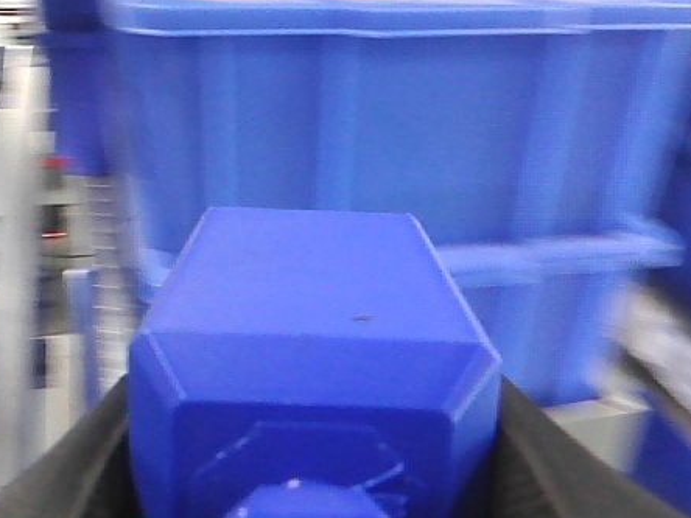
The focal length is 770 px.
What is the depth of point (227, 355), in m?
0.090
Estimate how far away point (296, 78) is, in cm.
41.3
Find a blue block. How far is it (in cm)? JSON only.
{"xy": [308, 349], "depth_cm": 9.1}
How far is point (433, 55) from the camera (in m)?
0.411
